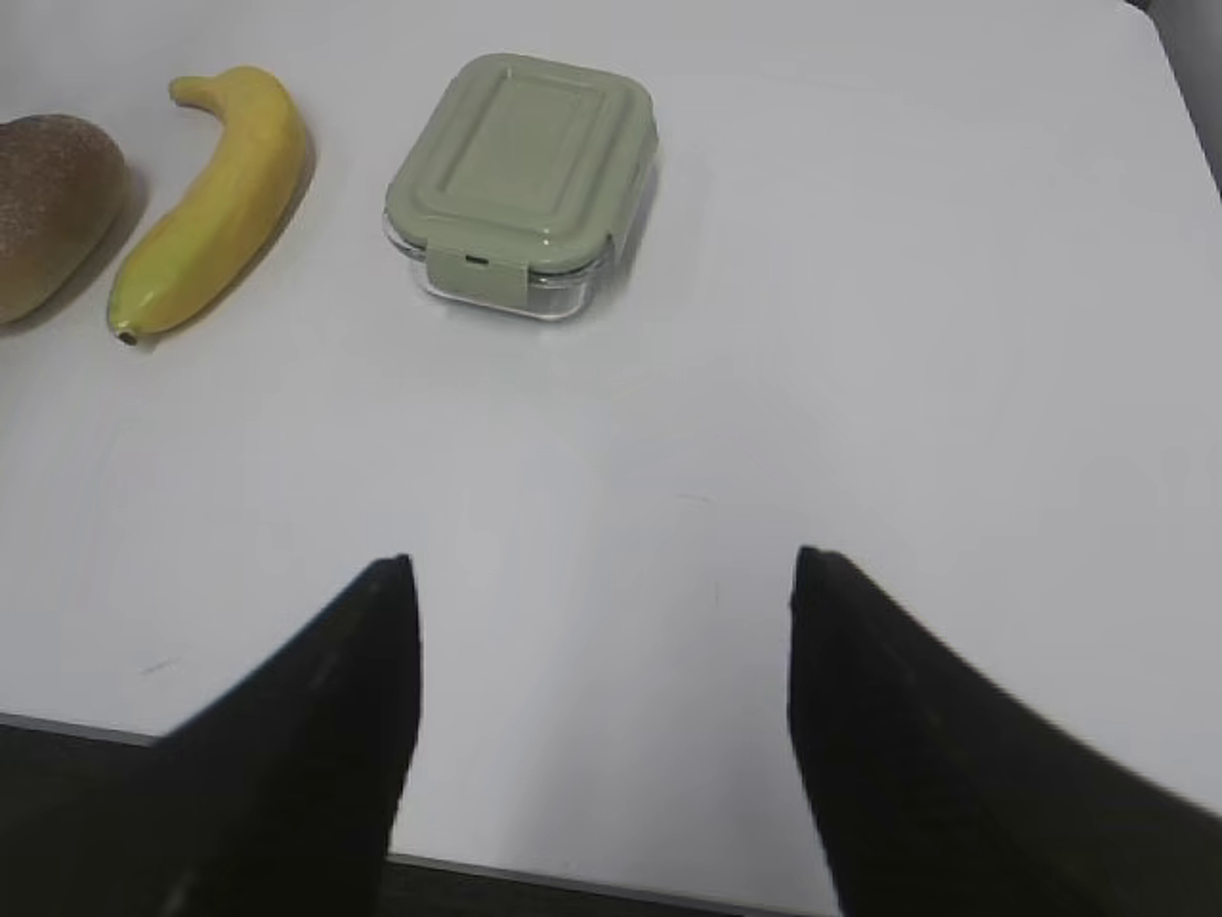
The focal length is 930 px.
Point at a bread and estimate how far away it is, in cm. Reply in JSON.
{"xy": [48, 201], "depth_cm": 41.4}
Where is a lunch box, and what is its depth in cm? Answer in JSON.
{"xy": [518, 163], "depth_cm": 43.2}
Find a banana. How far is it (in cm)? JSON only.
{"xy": [212, 193], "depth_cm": 44.1}
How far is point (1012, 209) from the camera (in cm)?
51.1
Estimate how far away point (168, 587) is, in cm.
36.5
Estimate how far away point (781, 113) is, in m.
0.551
